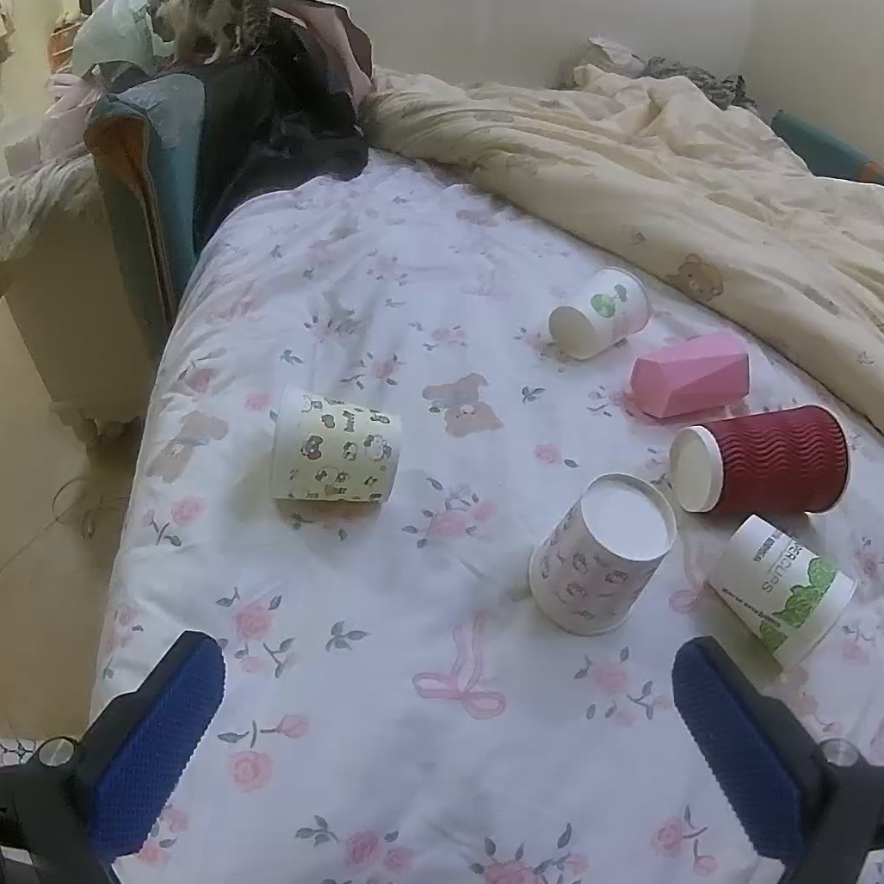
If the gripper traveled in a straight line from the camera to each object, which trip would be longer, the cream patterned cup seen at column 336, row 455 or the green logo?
The green logo
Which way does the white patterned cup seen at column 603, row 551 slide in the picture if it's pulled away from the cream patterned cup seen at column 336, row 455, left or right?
Right
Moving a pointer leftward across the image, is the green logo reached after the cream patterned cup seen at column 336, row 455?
No
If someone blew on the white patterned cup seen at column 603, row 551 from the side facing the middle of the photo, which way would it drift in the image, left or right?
Right
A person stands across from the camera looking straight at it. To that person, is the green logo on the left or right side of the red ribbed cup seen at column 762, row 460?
Right
